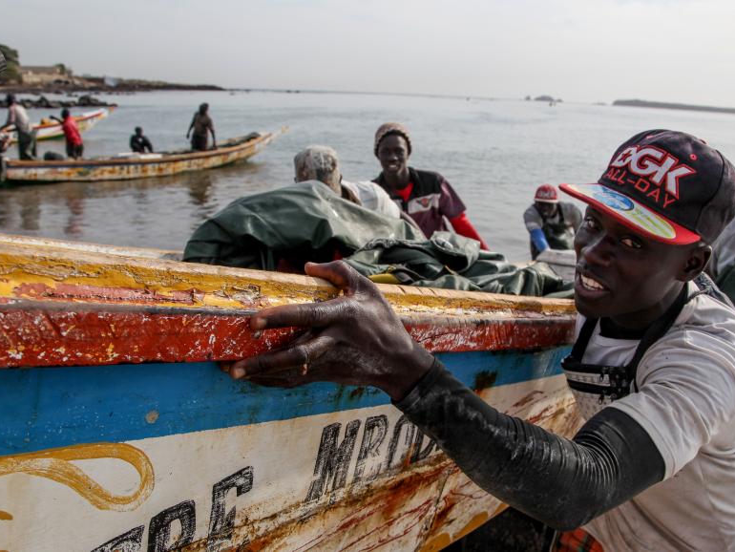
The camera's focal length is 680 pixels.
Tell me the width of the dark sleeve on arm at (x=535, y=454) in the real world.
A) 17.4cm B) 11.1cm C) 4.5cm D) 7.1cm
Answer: B
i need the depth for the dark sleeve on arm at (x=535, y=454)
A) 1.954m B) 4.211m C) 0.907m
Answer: C
